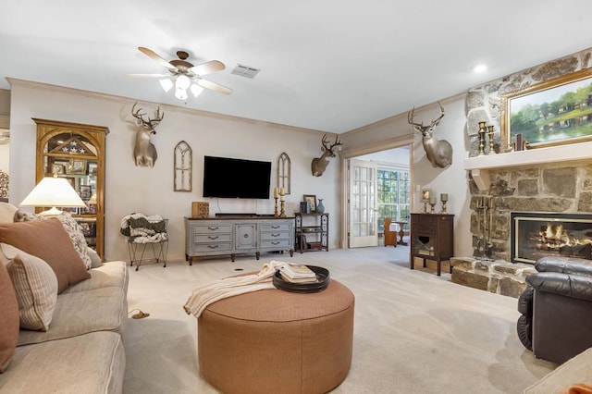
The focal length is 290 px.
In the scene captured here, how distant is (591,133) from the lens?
10.0ft

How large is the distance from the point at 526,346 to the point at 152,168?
5.05m

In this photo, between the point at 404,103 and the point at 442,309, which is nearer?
the point at 442,309

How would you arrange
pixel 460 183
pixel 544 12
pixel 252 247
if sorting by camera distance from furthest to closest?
1. pixel 252 247
2. pixel 460 183
3. pixel 544 12

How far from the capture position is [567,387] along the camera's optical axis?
81cm

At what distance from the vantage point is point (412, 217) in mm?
4555

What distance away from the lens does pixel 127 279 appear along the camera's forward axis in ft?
7.30

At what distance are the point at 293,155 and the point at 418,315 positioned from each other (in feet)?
13.8

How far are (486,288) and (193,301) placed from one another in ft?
10.8

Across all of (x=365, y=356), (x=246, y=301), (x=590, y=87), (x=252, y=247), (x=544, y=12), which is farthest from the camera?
(x=252, y=247)

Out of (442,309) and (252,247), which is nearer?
(442,309)

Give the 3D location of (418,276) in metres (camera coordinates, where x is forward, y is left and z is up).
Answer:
(4.09, -1.71, -1.10)

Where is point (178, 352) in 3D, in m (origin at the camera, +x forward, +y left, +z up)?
(1.92, 0.77, -1.02)

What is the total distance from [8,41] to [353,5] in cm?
344

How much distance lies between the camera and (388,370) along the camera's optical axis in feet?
5.71

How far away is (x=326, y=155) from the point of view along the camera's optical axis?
6.16 metres

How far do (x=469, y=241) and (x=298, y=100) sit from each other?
326 cm

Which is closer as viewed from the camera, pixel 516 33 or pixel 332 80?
pixel 516 33

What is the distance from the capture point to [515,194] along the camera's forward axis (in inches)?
144

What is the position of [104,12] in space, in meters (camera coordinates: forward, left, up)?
(2.51, 1.64, 1.58)

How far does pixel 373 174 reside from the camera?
23.8ft

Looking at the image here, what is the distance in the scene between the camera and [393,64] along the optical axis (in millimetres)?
3428

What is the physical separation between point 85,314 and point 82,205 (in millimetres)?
1984
